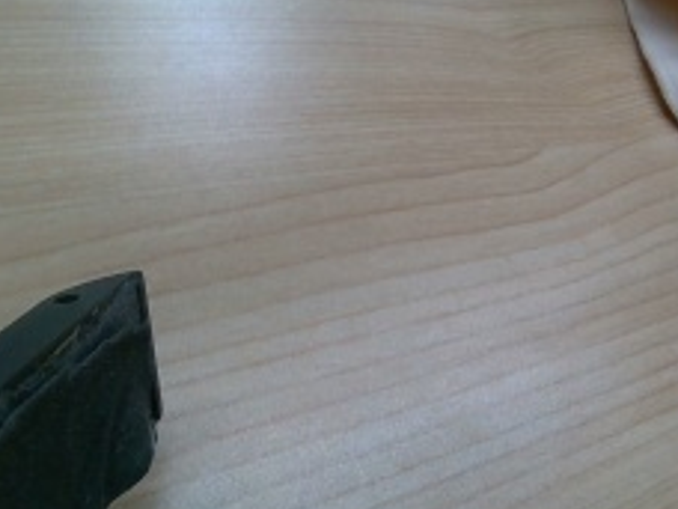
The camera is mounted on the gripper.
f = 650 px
Can you tell how far the surface at (16, 245) is from the camera? Use inches.
about 4.9 in
The surface at (459, 314) — depth? Use inches.
about 5.3 in
Range to the surface at (269, 221)? Use inches.
about 5.5 in
Find the distance between the surface at (289, 16) and the camera. Use inches.
about 7.3 in
what is distance of the surface at (168, 397) to the camera
Use inches.
about 4.4 in
